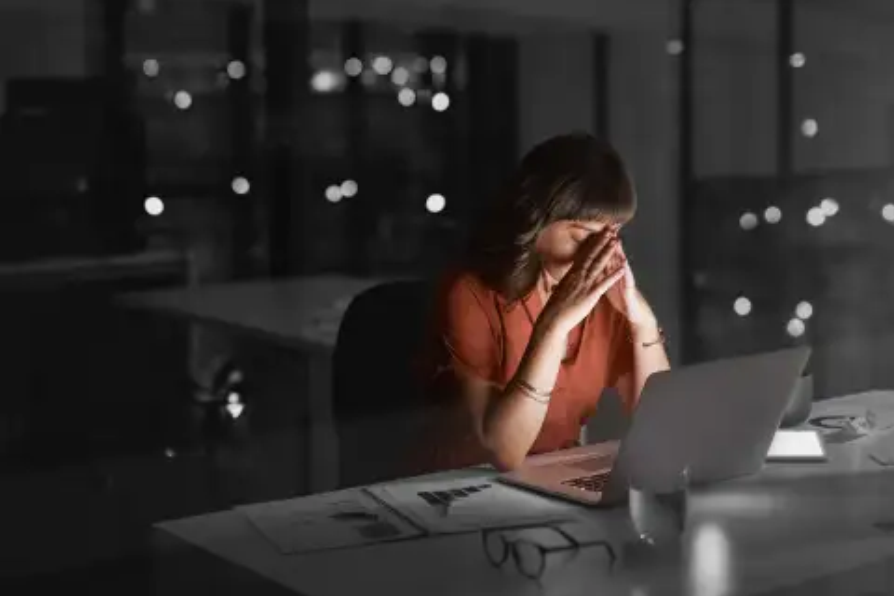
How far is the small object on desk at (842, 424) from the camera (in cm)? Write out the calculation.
Edge pixels: (808, 423), (875, 417)
Actual size ≈ 10.0 cm
Apparent size = sqrt((875 - 808)^2 + (423 - 417)^2) = 67 px
Focal length ≈ 1320 px
Depth = focal length * actual size / apparent size = 1320 * 10.0 / 67 = 197.0 cm
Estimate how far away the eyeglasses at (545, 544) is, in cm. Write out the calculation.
Edge pixels: (485, 556), (614, 547)
Actual size ≈ 13.3 cm
Apparent size = sqrt((614 - 485)^2 + (556 - 547)^2) = 129 px
Depth = focal length * actual size / apparent size = 1320 * 13.3 / 129 = 136.1 cm
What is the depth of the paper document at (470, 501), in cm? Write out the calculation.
Edge pixels: (365, 487), (574, 516)
Actual size ≈ 24.7 cm
Apparent size = sqrt((574 - 365)^2 + (516 - 487)^2) = 211 px
Depth = focal length * actual size / apparent size = 1320 * 24.7 / 211 = 154.5 cm
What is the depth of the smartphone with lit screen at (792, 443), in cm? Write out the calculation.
Edge pixels: (766, 455), (826, 455)
Actual size ≈ 8.4 cm
Apparent size = 826 - 766 = 60 px
Depth = focal length * actual size / apparent size = 1320 * 8.4 / 60 = 184.8 cm
